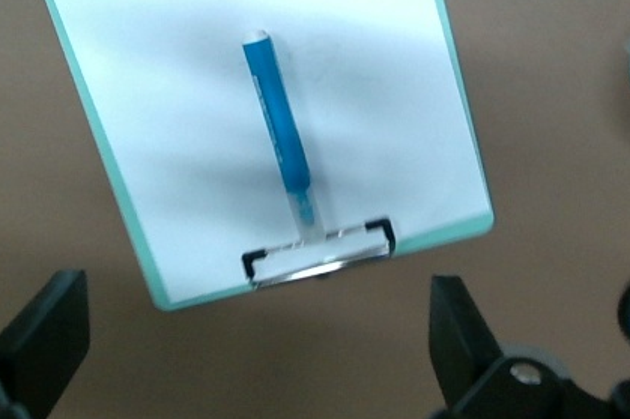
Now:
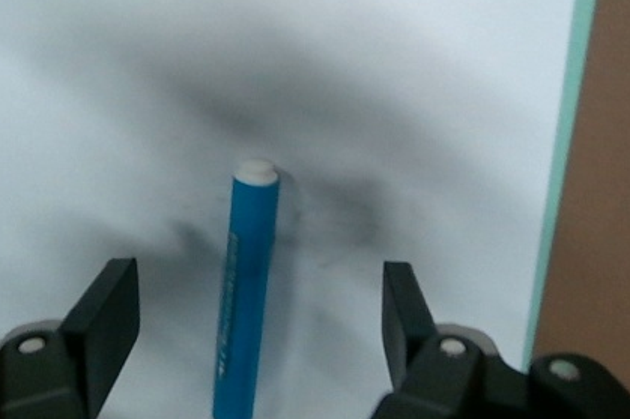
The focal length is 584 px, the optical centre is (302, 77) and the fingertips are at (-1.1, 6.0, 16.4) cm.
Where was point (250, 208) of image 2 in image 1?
[258, 55]
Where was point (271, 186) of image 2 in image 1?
[265, 40]
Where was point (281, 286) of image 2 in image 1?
[297, 100]
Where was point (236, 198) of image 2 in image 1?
[248, 54]
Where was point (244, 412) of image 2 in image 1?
[303, 172]
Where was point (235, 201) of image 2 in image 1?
[248, 57]
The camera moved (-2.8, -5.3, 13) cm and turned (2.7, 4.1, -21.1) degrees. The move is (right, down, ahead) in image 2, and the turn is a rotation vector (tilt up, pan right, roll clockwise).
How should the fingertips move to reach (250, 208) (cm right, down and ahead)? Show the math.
Same point in image 1: (258, 55)
Lens distortion: small
With the camera's turn undone = (258, 55) rotated by (-2.7, -4.1, 21.1) degrees = (223, 60)
Shift in y = 60 - 208 = -148 px
Pixels from centre = 60 - 77 = -17 px
Depth = (focal length × move down - pixels from centre × move ahead) / shift = (584 × (-5.3) - (-17) × 13) / (-148) = (-3095.2 - (-221)) / (-148) = -2874.2 / (-148) = 19.4 cm
Right of the camera = (x - centre x) × depth / focal length = (250 - 302) × 19.4 / 584 = -1.7 cm
Down from the camera = (y - centre y) × depth / focal length = (208 - 77) × 19.4 / 584 = 4.4 cm
Offset = (right, down, depth) - fingertips = (-1.7, 4.4, 19.4) - (-1.1, 6.0, 16.4) = (-0.6, -1.6, 3.0) cm
Between the fingers? no
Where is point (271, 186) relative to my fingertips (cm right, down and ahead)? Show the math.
Same point in image 1: (265, 40)
Lens distortion: small
With the camera's turn undone = (265, 40) rotated by (-2.7, -4.1, 21.1) degrees = (235, 48)
Shift in y = 48 - 186 = -138 px
Pixels from centre = 48 - 77 = -29 px
Depth = (focal length × move down - pixels from centre × move ahead) / shift = (584 × (-5.3) - (-29) × 13) / (-138) = (-3095.2 - (-377)) / (-138) = -2718.2 / (-138) = 19.7 cm
Right of the camera = (x - centre x) × depth / focal length = (271 - 302) × 19.7 / 584 = -1.0 cm
Down from the camera = (y - centre y) × depth / focal length = (186 - 77) × 19.7 / 584 = 3.7 cm
Offset = (right, down, depth) - fingertips = (-1.0, 3.7, 19.7) - (-1.1, 6.0, 16.4) = (0.1, -2.3, 3.3) cm
Between the fingers? no
